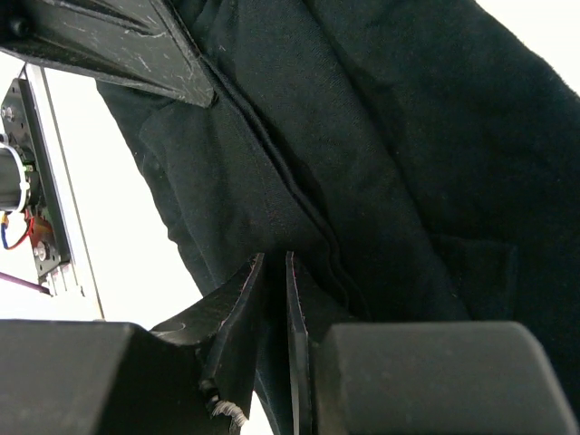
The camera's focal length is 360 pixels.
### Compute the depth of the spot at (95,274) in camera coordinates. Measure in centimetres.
30.4

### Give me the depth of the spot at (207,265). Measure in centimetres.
16.4

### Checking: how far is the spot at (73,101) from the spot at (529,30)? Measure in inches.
12.6

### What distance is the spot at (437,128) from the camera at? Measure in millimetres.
114

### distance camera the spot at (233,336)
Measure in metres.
0.074

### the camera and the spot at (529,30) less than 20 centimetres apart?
Yes

